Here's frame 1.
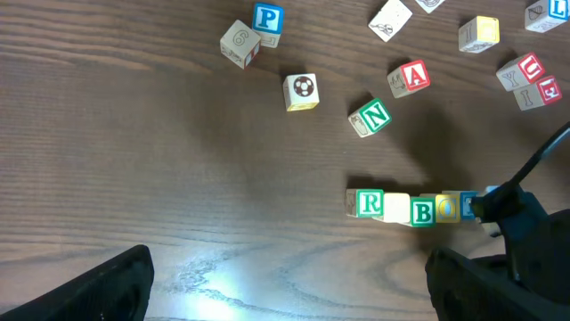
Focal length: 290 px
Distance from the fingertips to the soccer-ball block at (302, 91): 8.9 inches.
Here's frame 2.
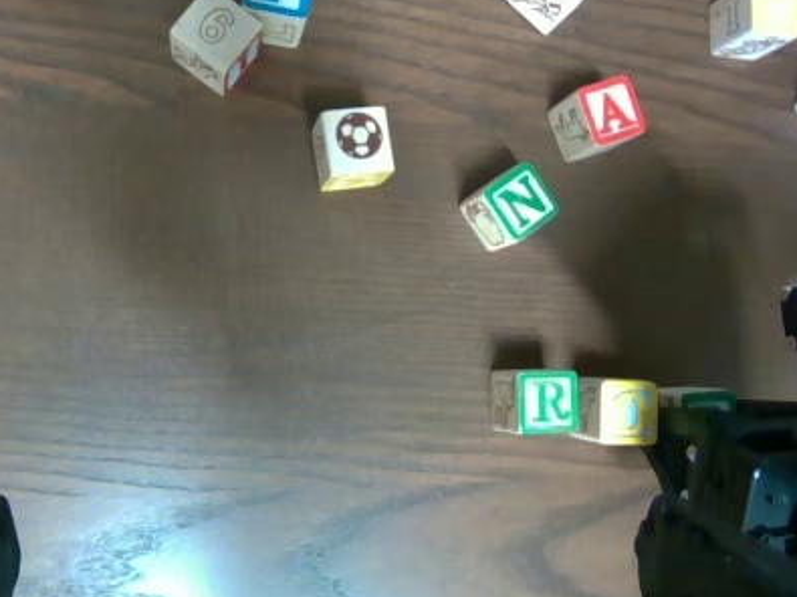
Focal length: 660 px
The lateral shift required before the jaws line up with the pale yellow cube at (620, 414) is 5.6 inches to the right.
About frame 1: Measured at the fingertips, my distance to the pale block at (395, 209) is 9.3 inches.
